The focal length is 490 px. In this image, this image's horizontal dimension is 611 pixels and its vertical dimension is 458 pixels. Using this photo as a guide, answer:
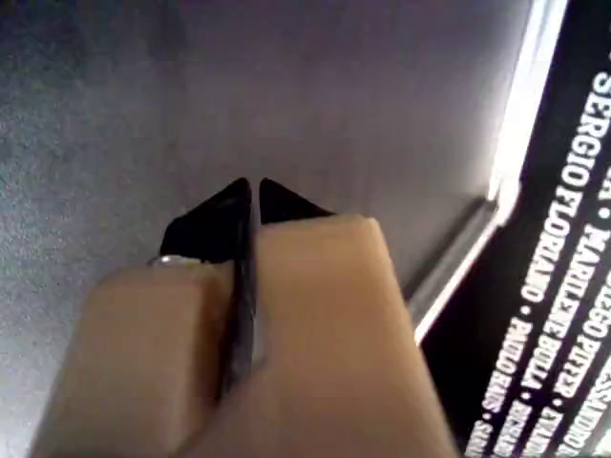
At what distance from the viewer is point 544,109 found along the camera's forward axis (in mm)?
551

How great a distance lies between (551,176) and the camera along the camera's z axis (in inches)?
23.25

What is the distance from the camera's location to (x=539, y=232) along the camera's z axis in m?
0.637

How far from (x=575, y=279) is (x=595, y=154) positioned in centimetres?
17.7

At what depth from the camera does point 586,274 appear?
62.8 centimetres

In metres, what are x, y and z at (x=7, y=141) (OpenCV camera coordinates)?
(-0.105, -0.037, 0.166)

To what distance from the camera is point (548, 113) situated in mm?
552

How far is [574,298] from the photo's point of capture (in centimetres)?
65.6

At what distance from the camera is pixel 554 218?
61.6 cm

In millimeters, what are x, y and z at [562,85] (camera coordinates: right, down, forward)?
(269, -178, 528)

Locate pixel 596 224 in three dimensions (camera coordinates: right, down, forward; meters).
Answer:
(0.340, -0.029, 0.588)

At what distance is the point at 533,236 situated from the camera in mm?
646

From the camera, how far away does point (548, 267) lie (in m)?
0.657
